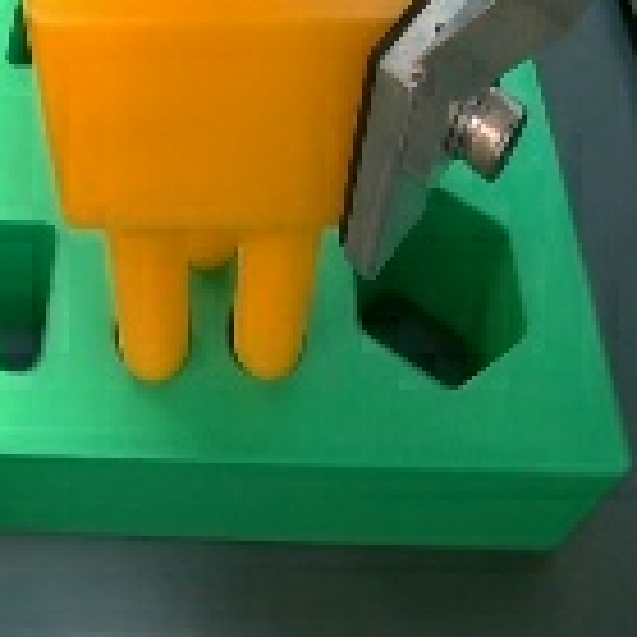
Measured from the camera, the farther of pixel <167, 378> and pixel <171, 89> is pixel <167, 378>.
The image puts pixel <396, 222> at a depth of 130 millimetres.
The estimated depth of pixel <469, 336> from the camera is 259 millimetres.
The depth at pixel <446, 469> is 195 millimetres.
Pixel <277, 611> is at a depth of 222 millimetres.
